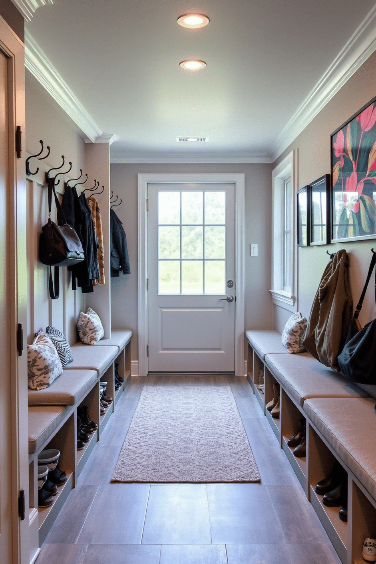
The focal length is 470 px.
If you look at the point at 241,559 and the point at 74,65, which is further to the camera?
the point at 74,65

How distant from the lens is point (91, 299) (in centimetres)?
440

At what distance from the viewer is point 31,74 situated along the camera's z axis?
2735 mm

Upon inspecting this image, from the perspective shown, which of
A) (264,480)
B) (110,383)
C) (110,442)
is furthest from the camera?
(110,383)

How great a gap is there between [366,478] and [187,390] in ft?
9.98

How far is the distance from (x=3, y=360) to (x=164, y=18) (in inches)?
67.6

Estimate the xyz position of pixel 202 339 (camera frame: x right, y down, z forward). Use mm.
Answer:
(161, 628, 5136)

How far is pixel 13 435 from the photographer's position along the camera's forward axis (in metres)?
1.77

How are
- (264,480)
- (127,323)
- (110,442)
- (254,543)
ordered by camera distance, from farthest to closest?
(127,323) → (110,442) → (264,480) → (254,543)

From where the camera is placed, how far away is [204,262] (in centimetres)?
512

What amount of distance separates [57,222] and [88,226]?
0.27 meters

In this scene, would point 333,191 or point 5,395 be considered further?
point 333,191

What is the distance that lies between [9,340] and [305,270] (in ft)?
8.39

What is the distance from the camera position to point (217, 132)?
4.24 m

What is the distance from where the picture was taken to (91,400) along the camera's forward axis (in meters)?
3.29

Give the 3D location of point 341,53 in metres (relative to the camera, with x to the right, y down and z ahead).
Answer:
(0.85, -1.26, 2.61)

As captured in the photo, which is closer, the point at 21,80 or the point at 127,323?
the point at 21,80

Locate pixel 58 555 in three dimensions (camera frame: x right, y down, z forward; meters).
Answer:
(-0.54, 1.15, 1.98)

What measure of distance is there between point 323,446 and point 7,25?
2.31m

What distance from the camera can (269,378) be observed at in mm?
3816

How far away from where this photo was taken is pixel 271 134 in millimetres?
4331

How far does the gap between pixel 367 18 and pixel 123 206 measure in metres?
3.26

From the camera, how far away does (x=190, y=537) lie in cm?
212
